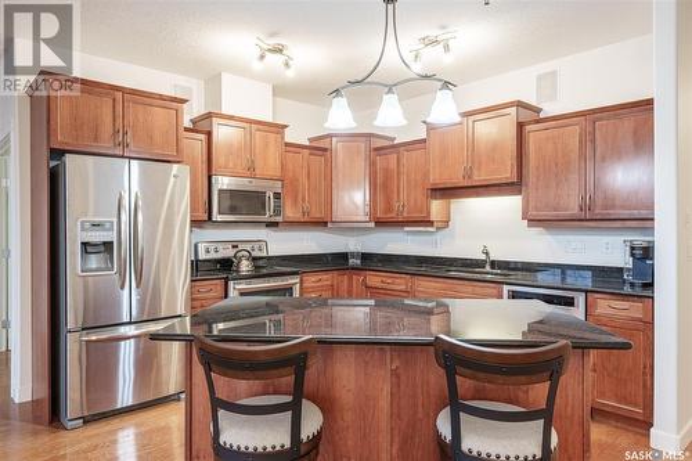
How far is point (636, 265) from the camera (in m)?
3.19
